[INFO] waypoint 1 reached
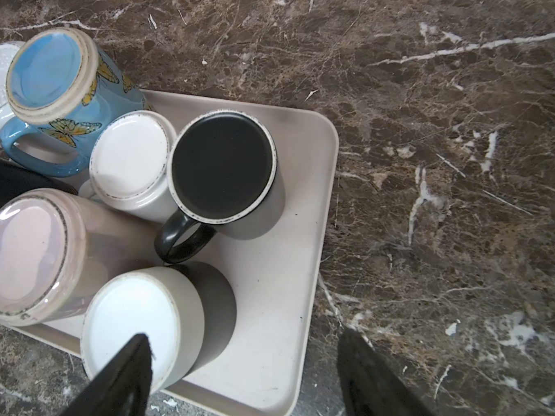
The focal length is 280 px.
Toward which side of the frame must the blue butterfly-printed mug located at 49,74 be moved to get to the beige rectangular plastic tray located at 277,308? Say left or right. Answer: right
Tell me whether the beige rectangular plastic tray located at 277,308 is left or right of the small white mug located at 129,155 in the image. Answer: right
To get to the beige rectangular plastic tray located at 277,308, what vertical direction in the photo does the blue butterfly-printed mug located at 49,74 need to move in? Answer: down
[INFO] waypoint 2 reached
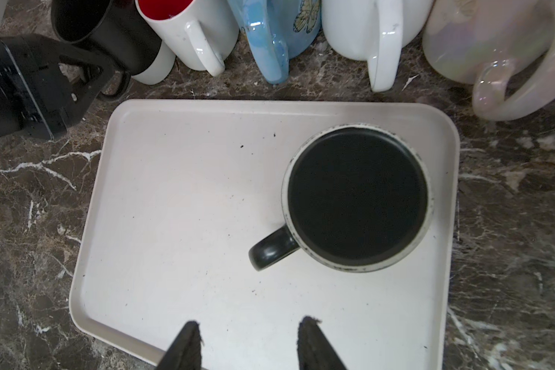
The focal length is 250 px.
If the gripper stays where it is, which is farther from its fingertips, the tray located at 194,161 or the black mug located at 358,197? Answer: tray
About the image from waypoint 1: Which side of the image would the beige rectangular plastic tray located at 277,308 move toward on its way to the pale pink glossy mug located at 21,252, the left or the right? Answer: left
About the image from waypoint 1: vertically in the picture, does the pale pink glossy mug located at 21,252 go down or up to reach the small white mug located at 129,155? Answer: up
